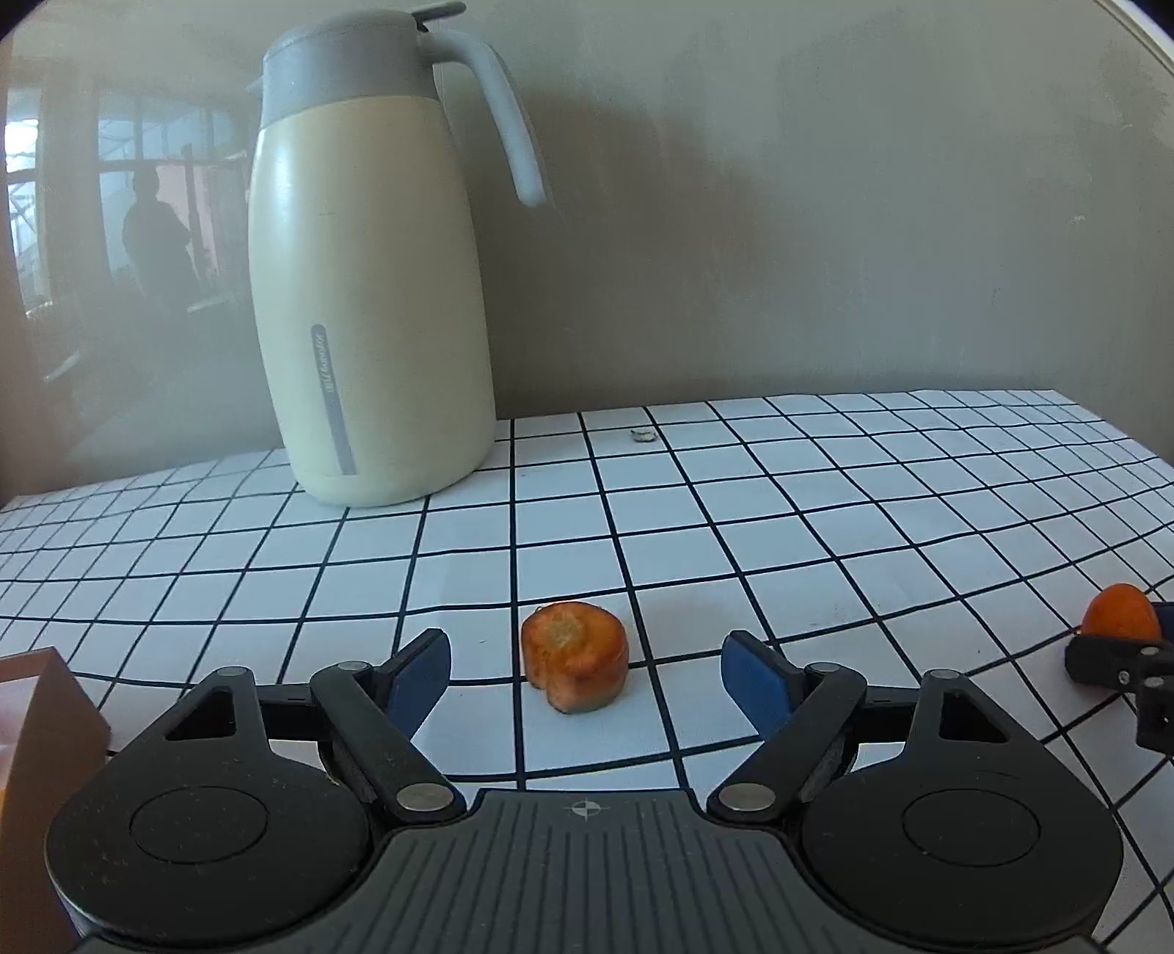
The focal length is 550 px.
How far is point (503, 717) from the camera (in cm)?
17.5
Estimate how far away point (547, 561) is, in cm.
25.0
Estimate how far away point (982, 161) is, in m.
0.32
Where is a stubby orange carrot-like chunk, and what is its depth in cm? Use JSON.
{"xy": [574, 665], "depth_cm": 16.4}
